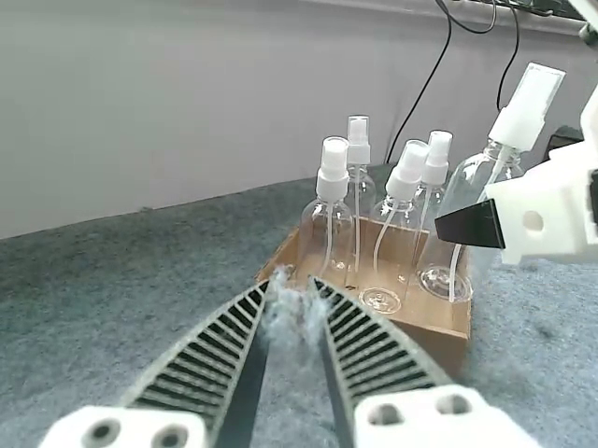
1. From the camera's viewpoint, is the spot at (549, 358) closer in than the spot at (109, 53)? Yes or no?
yes
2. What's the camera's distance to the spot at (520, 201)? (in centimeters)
19.3
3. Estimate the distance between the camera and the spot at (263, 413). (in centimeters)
28.0
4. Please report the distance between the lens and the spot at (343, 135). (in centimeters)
68.0
